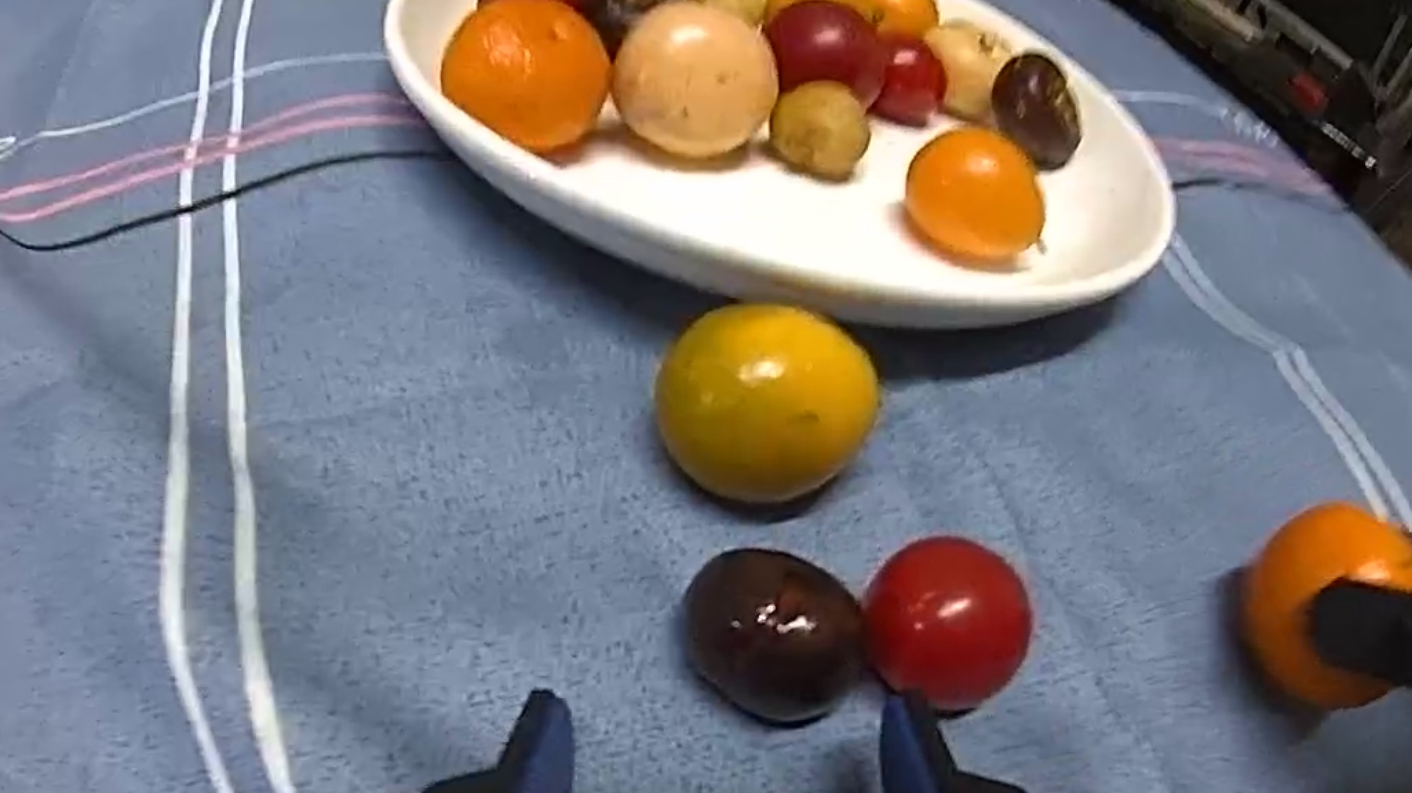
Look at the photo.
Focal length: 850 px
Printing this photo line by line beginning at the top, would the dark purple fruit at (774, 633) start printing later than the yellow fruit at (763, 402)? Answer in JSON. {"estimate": "yes"}
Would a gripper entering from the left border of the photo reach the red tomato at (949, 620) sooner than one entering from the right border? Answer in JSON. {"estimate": "no"}
